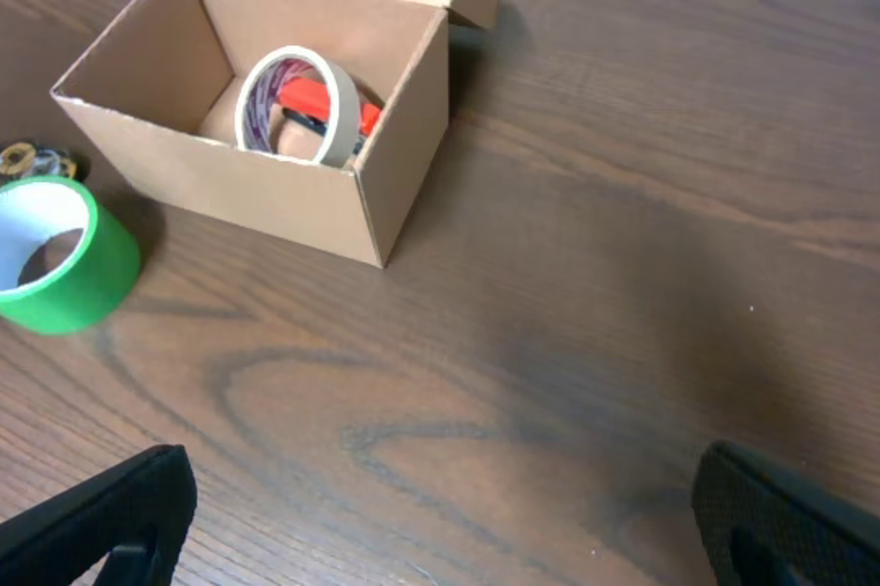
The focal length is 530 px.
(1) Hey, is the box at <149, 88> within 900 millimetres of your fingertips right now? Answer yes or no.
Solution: yes
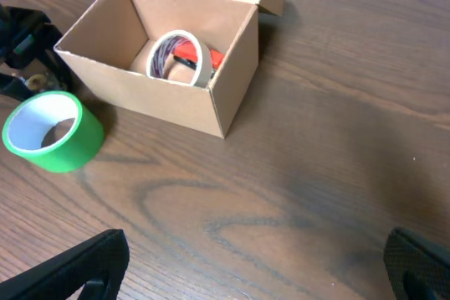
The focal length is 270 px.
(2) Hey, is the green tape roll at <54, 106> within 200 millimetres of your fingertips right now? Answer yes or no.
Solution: no
